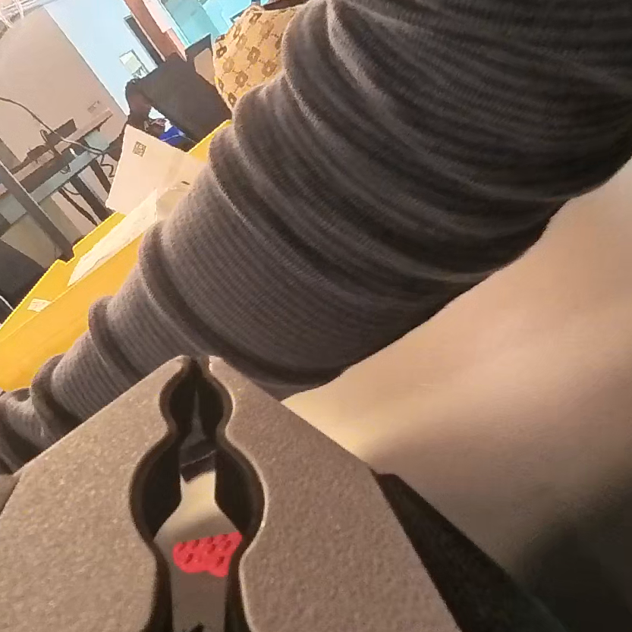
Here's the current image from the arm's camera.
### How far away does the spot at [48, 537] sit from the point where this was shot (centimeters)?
7.5 cm or so.

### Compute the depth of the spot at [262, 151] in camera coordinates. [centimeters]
19.8 cm from the camera.

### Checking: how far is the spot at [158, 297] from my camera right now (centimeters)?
The depth is 21.7 cm.

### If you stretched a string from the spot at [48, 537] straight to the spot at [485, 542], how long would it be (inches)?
They're about 5.5 in apart.

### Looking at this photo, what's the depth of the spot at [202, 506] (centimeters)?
28.5 cm.

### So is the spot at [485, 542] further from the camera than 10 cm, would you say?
Yep.

